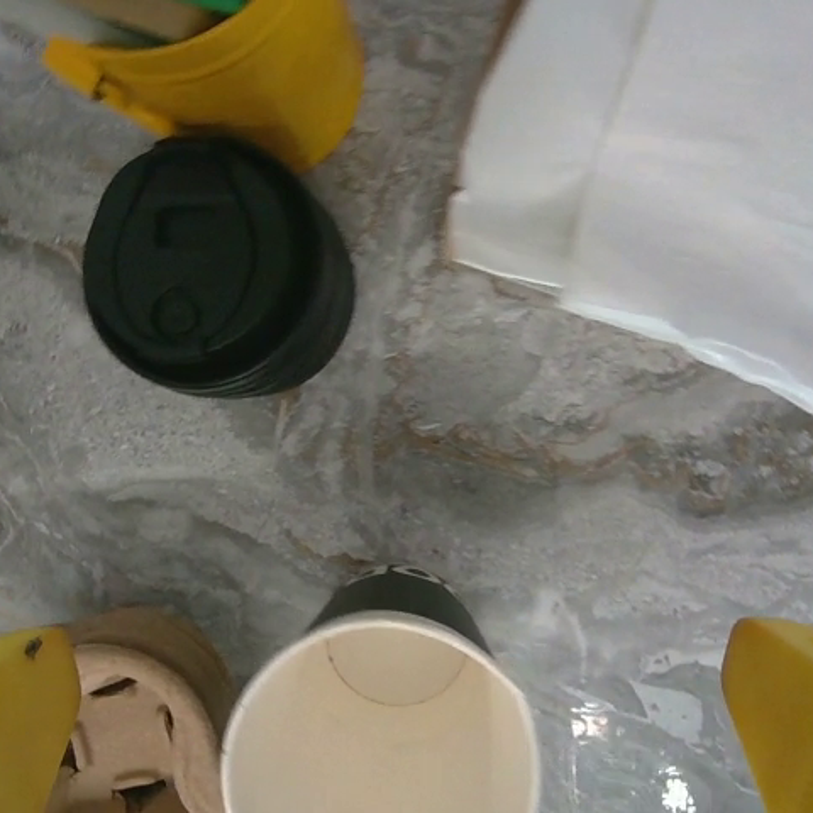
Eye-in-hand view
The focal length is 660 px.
Input: Suppose a check flags an error unless the lids sits right of the gripper from the camera's view. Would the check pass?
Output: no
Input: If x were measured rightward from the left edge, which of the lids and the image centre would have the higher x, the object or the centre?
Output: the centre
Input: A caption banner slides in from one edge of the photo. From which edge, top or bottom, must it come to cover the cup before the lids?
Output: bottom
Input: If the image is read out row by row starting from the top, is the cup reached before the lids?
Output: no
